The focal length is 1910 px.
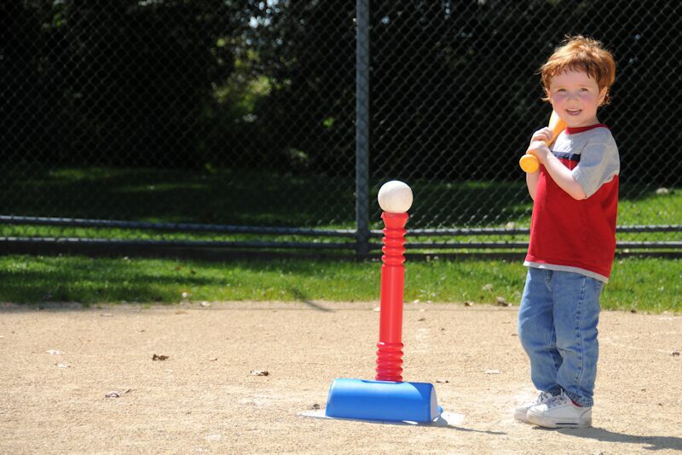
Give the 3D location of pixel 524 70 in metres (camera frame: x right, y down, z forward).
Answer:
(2.36, -2.02, 24.58)

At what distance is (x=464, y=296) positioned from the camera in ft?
42.2

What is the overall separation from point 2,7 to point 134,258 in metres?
7.08

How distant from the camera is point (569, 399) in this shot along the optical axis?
7238mm

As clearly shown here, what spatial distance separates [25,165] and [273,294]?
1395cm

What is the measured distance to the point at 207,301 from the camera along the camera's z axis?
41.8 feet

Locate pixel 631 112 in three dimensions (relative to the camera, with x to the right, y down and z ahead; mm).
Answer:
(3762, -1497, 24781)

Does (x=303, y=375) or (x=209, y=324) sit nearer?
(x=303, y=375)

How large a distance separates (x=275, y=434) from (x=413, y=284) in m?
6.70

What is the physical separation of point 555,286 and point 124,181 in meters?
18.4

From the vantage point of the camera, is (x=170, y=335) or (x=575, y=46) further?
(x=170, y=335)

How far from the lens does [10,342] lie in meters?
10.2

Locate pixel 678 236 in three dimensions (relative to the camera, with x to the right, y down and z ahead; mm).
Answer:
(3031, 80, 17187)

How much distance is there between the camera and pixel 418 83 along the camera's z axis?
2377 centimetres

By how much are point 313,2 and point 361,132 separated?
10.8m

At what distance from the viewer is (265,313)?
39.5 ft

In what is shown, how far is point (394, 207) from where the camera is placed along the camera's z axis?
7.20m

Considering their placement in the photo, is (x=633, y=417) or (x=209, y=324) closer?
(x=633, y=417)

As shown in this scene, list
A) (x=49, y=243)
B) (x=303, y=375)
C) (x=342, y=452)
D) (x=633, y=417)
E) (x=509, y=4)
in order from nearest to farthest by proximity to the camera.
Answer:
(x=342, y=452) < (x=633, y=417) < (x=303, y=375) < (x=49, y=243) < (x=509, y=4)

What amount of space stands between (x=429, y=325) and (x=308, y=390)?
3007 mm

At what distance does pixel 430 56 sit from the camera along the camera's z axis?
24.6 m

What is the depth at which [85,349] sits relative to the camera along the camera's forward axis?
32.5ft

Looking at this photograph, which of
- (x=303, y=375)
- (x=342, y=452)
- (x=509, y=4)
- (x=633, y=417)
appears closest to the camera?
(x=342, y=452)
